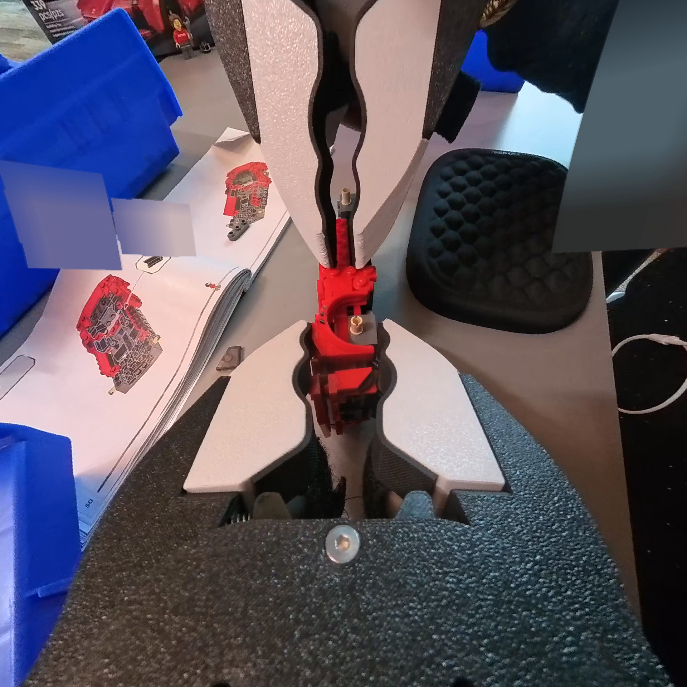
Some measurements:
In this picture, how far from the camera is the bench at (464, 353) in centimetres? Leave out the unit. 19.0
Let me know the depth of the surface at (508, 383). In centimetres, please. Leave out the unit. 17.9
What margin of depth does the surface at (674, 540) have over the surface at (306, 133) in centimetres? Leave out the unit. 2.2
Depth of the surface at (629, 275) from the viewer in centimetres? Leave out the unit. 20.4
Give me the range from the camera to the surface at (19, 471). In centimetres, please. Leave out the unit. 11.5
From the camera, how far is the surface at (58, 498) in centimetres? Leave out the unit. 12.5
